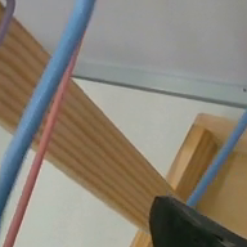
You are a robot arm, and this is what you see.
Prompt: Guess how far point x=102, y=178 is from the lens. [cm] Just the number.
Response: 36

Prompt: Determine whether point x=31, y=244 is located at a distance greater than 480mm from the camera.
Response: yep

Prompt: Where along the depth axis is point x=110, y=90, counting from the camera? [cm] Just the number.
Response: 67

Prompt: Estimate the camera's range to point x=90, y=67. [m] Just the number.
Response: 0.70

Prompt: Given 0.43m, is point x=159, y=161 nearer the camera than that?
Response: nope

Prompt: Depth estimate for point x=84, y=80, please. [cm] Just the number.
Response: 69

